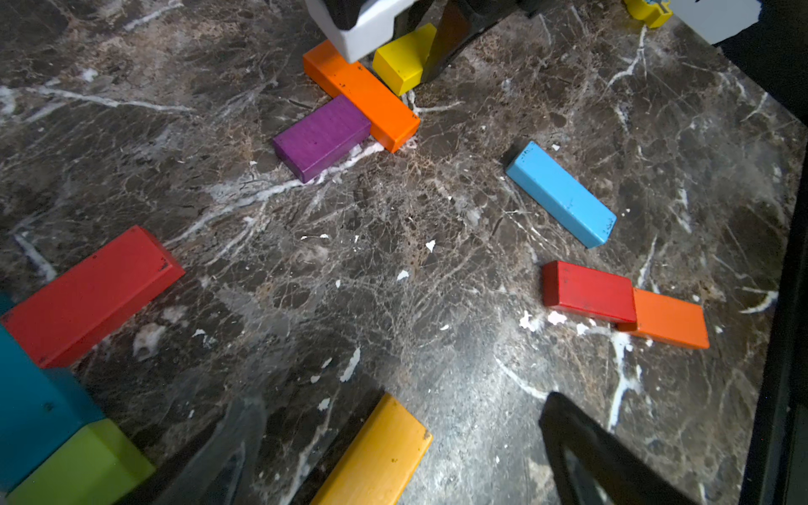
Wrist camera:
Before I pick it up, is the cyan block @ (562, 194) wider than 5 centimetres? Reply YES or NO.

NO.

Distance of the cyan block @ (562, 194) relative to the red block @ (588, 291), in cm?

Roughly 6.8 centimetres.

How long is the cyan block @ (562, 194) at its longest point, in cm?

Roughly 8.7 centimetres.

